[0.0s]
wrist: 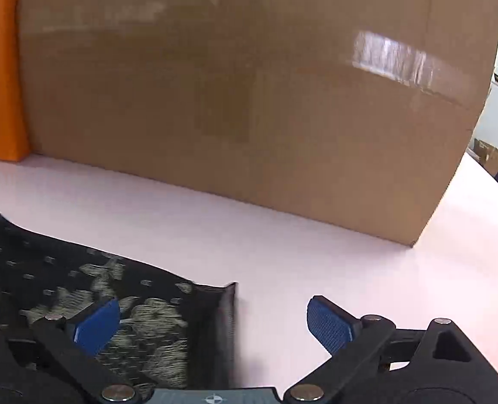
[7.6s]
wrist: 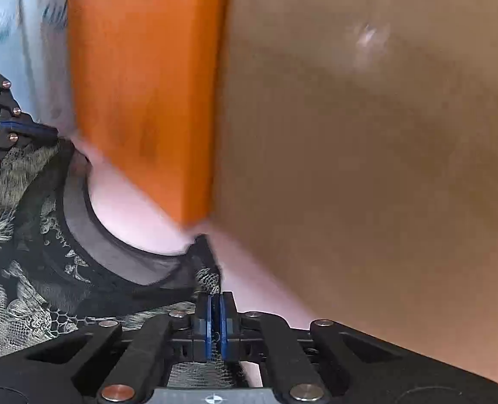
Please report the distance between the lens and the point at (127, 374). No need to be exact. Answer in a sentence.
The image puts the point at (127, 374) at a depth of 6 centimetres.
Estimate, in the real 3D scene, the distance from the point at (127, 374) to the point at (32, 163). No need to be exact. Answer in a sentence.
The distance of the point at (127, 374) from the point at (32, 163) is about 31 centimetres.
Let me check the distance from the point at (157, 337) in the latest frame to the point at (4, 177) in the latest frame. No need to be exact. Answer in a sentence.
The Euclidean distance from the point at (157, 337) in the latest frame to the point at (4, 177) in the latest frame measures 29 centimetres.
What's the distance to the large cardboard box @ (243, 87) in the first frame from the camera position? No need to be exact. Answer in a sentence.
From the lens, the large cardboard box @ (243, 87) in the first frame is about 19 centimetres away.
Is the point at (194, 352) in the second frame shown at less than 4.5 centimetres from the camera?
No.
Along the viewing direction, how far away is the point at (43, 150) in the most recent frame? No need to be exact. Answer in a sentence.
The distance between the lens and the point at (43, 150) in the most recent frame is 30 centimetres.
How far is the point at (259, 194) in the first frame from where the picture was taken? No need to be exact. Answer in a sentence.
Relative to the camera, the point at (259, 194) in the first frame sits at a depth of 23 centimetres.
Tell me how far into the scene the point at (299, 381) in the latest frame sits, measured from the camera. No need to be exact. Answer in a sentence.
The point at (299, 381) in the latest frame appears at a camera distance of 6 centimetres.
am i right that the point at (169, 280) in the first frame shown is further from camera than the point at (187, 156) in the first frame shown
No.
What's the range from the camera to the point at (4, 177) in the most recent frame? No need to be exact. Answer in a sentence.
The camera is separated from the point at (4, 177) in the most recent frame by 26 centimetres.
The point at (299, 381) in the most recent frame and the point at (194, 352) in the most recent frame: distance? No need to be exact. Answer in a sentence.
The distance of the point at (299, 381) in the most recent frame from the point at (194, 352) in the most recent frame is about 4 centimetres.
